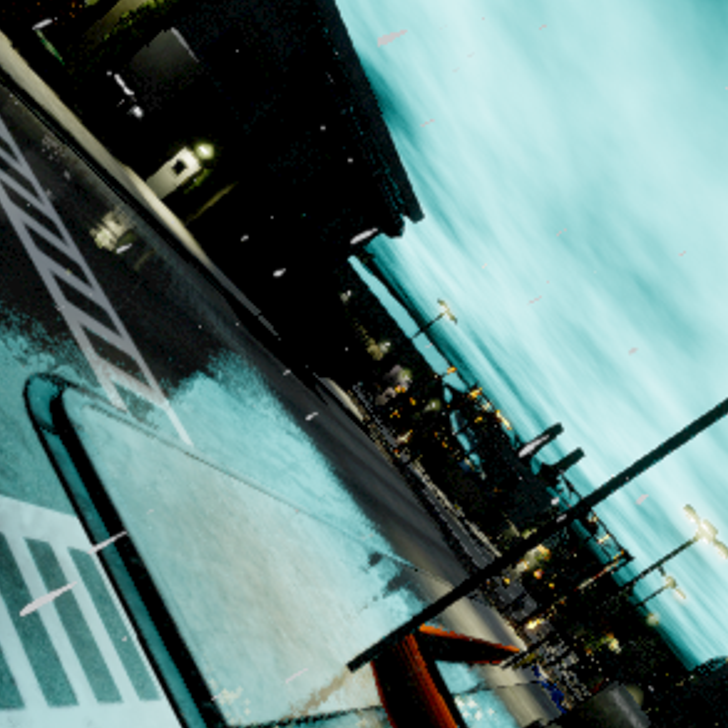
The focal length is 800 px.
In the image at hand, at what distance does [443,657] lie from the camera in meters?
20.8

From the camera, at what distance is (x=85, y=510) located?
902 cm

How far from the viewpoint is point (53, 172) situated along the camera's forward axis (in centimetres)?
2133

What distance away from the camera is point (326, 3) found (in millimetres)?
33599

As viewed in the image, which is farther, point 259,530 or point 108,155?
point 108,155

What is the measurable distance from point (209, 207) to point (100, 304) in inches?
915

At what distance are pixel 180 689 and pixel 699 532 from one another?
96.2ft

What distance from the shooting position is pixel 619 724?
18.3 meters

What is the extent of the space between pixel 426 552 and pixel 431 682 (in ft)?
84.1

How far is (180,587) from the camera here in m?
9.37

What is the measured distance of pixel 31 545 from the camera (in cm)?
758

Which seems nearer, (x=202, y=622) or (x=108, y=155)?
(x=202, y=622)

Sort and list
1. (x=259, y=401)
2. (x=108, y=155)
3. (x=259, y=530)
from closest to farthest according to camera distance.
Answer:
(x=259, y=530) < (x=259, y=401) < (x=108, y=155)

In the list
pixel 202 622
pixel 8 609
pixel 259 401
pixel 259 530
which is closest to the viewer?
pixel 8 609

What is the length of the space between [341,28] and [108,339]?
2404 centimetres

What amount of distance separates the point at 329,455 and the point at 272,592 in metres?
19.2

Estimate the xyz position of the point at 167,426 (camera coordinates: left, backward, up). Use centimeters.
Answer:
(373, -1464, -122)

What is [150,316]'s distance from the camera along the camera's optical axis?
19.8 m

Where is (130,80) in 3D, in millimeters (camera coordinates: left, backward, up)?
(10122, -35116, 11804)

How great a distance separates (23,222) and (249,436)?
780 centimetres

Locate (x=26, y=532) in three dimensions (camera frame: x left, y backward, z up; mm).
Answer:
(3442, -7657, -1725)

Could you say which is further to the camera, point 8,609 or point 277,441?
point 277,441

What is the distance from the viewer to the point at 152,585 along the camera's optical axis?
8740mm
